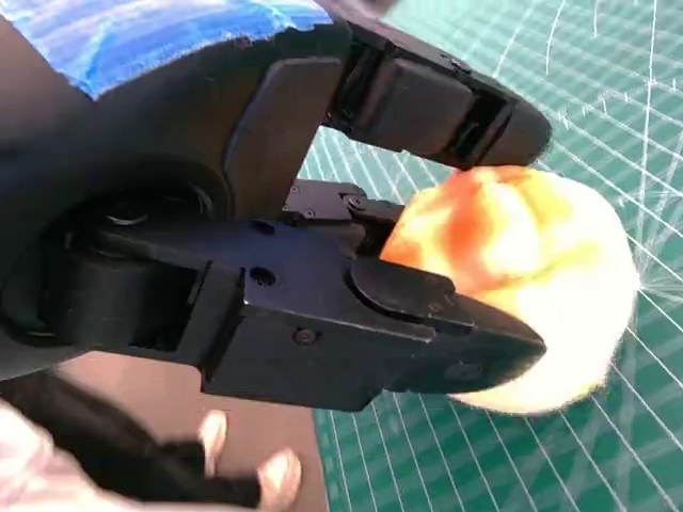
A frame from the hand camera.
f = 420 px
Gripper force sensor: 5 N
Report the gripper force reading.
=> 5 N
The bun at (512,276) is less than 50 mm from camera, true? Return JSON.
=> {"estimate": false}
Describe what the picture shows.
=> A black robotic hand with blue tape on it holds a round, bread-like object that is pale and orange-brown, over a green mat with white grid lines.
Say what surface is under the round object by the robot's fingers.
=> A green mat with white lines
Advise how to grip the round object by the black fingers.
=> Hold it gently around its sides, since it looks soft and could be squashed.
